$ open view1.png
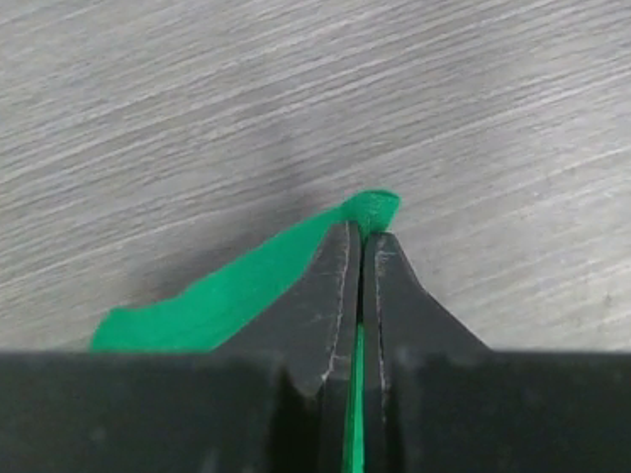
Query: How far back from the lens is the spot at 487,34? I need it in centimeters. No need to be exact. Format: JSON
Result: {"answer_cm": 26}
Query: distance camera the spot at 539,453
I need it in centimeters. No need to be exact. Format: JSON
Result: {"answer_cm": 3}
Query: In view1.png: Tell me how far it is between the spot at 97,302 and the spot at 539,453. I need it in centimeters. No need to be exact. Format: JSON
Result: {"answer_cm": 28}
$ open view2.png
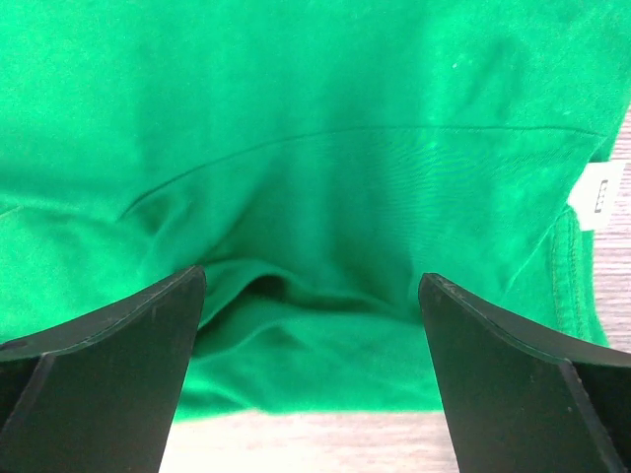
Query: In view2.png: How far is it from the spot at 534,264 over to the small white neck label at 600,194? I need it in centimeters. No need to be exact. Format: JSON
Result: {"answer_cm": 4}
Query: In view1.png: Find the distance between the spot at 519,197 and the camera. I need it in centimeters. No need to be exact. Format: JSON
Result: {"answer_cm": 27}
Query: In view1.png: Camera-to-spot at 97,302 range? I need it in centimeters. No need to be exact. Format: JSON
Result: {"answer_cm": 30}
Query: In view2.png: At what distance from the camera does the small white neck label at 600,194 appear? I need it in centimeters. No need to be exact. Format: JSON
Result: {"answer_cm": 17}
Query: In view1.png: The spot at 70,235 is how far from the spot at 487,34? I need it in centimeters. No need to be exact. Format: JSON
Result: {"answer_cm": 20}
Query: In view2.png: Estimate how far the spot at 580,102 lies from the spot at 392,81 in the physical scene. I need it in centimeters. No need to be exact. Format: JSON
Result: {"answer_cm": 7}
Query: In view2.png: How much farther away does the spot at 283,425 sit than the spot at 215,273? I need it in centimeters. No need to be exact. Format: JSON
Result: {"answer_cm": 3}
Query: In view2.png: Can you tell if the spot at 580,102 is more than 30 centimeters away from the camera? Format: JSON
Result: {"answer": false}
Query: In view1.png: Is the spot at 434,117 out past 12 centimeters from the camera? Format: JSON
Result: {"answer": true}
